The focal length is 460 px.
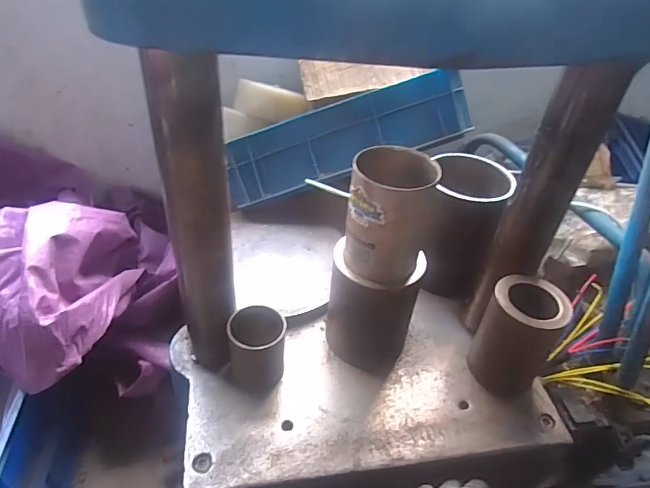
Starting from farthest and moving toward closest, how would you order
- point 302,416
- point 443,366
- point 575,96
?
point 443,366 > point 302,416 > point 575,96

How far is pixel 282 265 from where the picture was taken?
73.4 centimetres

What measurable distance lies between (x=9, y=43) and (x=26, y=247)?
19.04 inches

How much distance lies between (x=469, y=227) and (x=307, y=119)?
317 mm

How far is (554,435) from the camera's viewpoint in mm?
563

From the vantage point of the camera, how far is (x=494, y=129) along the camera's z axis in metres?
0.94

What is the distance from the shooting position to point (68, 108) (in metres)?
0.96

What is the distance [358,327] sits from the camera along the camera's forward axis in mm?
579

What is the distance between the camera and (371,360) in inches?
23.73

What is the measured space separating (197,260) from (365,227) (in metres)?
0.19

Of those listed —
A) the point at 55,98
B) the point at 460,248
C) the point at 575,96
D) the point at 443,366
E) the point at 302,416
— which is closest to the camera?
the point at 575,96

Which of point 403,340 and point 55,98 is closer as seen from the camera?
point 403,340

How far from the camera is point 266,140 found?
768 mm

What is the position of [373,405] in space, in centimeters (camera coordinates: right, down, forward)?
(6.1, 20.2, 57.5)

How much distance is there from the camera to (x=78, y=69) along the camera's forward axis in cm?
92.6

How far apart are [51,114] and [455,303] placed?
0.89m

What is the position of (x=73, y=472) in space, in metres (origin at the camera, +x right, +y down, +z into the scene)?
(-0.504, 0.457, 0.919)

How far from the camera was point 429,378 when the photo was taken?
0.61 metres

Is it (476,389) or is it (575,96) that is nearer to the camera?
(575,96)

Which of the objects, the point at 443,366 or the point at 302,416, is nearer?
the point at 302,416

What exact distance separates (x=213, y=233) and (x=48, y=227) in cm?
35.8

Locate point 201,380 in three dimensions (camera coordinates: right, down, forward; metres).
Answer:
(-0.157, 0.174, 0.584)

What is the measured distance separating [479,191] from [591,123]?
10.81 inches
